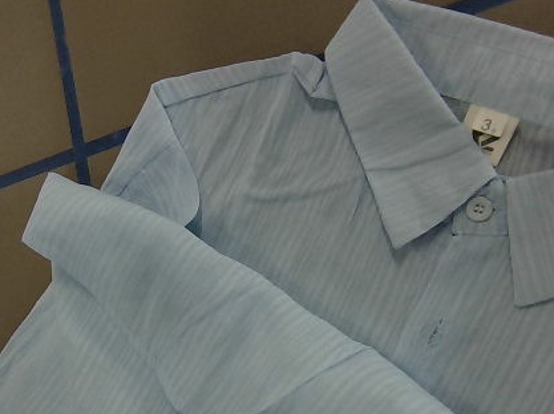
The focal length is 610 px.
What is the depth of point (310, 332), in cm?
33.2
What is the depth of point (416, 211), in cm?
31.9
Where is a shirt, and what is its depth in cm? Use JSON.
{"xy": [331, 173], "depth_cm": 34.5}
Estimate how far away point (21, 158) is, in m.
0.445
